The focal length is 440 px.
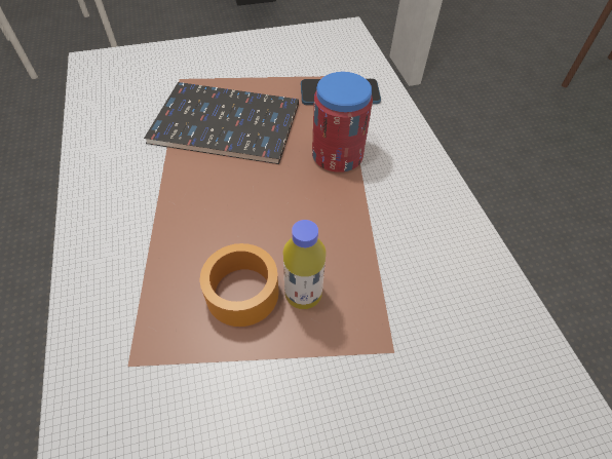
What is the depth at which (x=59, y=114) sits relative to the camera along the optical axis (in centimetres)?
185.2

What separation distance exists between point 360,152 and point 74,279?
473mm

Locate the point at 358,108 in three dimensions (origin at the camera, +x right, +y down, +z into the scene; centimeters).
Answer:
(7.8, -17.8, 65.3)

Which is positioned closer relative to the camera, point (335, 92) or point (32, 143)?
point (335, 92)

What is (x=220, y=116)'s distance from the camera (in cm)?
81.6

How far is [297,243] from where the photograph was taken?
0.502 meters

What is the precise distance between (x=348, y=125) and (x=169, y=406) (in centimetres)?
45.2

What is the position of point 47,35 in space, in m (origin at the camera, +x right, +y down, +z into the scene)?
(-1.274, -0.958, 2.200)

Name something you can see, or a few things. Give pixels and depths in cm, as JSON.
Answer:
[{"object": "bottle", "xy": [304, 266], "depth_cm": 51.9}, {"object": "book", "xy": [224, 122], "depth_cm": 80.6}, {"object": "jar", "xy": [341, 120], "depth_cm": 66.0}]

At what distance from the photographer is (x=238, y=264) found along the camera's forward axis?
0.627 m

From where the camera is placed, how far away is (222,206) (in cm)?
70.7

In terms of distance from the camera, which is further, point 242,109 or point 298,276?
point 242,109

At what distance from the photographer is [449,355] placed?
56.9 cm

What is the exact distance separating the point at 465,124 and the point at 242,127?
4.402ft

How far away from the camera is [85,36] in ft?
7.221

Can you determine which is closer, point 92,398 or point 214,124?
point 92,398

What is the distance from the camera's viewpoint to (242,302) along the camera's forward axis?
21.85 inches

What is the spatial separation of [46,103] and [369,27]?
156.9 centimetres
